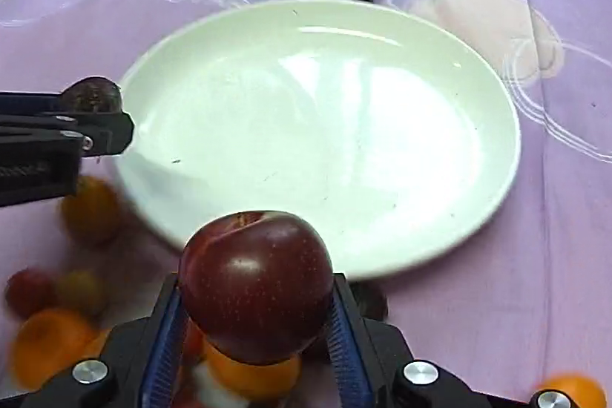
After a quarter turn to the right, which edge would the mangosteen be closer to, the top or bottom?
top
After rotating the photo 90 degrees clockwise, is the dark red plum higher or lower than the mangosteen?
lower
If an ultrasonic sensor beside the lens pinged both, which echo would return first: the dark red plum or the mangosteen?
the dark red plum
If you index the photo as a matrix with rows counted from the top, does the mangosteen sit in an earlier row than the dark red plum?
yes
